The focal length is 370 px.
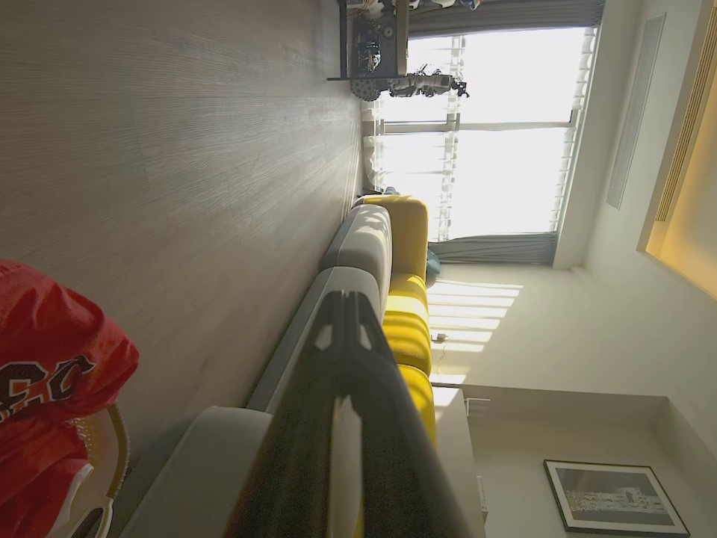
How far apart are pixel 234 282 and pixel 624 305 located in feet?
12.516

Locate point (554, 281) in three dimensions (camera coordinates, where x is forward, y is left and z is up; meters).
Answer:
(3.924, -2.104, -0.132)

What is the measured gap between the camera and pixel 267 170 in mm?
1293

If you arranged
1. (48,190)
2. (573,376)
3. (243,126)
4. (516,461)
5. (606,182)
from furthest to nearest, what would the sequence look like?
(606,182) → (573,376) → (516,461) → (243,126) → (48,190)

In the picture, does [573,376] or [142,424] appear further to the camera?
[573,376]

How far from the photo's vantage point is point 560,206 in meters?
4.032

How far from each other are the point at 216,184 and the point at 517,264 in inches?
157.90

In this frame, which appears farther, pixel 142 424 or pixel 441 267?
pixel 441 267

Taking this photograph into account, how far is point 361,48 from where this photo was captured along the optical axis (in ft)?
9.947

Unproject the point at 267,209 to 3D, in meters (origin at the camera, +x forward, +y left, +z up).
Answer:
(1.308, 0.330, 0.215)

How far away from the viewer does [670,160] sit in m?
2.950

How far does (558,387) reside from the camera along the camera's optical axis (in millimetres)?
2479

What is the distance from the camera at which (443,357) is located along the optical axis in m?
2.704

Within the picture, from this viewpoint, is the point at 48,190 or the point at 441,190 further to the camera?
the point at 441,190

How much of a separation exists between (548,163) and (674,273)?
1622 millimetres

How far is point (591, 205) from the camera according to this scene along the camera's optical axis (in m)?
3.948

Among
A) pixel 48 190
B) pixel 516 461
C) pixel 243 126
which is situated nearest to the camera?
pixel 48 190

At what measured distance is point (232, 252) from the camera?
3.451ft

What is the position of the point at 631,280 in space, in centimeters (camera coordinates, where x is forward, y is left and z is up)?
(340.8, -257.4, -11.0)

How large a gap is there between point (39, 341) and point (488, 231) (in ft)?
13.981

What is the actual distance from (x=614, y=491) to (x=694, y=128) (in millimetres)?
2796

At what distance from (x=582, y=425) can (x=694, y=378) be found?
2.975 ft

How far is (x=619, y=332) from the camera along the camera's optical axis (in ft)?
10.152
